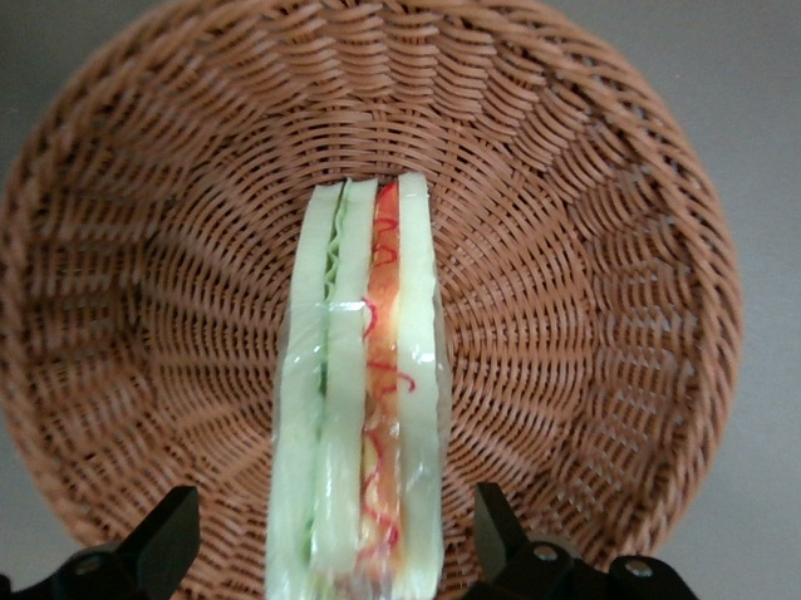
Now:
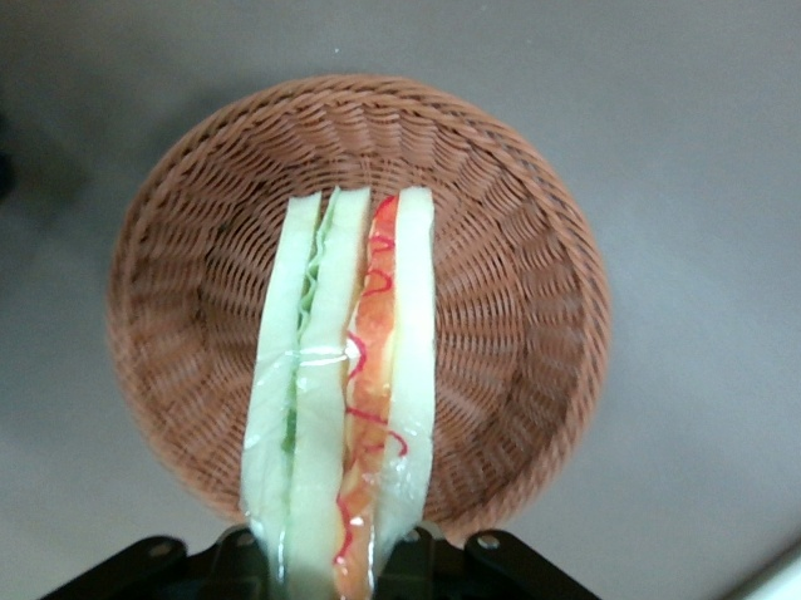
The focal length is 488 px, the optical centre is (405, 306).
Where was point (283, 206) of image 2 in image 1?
[258, 173]
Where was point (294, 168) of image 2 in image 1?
[276, 118]
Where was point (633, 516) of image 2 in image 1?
[715, 595]
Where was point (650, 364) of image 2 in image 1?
[751, 399]
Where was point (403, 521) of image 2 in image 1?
moved
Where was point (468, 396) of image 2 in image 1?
[508, 439]
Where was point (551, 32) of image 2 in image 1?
out of view
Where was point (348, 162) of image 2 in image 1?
[354, 110]
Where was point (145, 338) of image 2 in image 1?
[44, 363]
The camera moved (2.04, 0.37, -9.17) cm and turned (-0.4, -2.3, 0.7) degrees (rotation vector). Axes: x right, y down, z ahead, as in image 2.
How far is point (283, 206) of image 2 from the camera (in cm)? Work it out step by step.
Same point in image 1: (258, 173)
Lens distortion: small
With the camera's turn undone = (258, 173) rotated by (0.4, 2.3, -0.7) degrees = (277, 173)
Shift in y = 173 − 206 = -33 px
Pixels from centre = 173 − 306 = -133 px
Depth = (focal length × move down − pixels from centre × move ahead) / shift = (488 × 0.37 − (-133) × (-9.17)) / (-33) = (180.56 − 1219.61) / (-33) = -1039.05 / (-33) = 31.5 cm
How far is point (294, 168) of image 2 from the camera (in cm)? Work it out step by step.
Same point in image 1: (276, 118)
Lens distortion: small
With the camera's turn undone = (276, 118) rotated by (0.4, 2.3, -0.7) degrees = (294, 117)
Shift in y = 117 − 168 = -51 px
Pixels from centre = 117 − 306 = -189 px
Depth = (focal length × move down − pixels from centre × move ahead) / shift = (488 × 0.37 − (-189) × (-9.17)) / (-51) = (180.56 − 1733.13) / (-51) = -1552.57 / (-51) = 30.4 cm
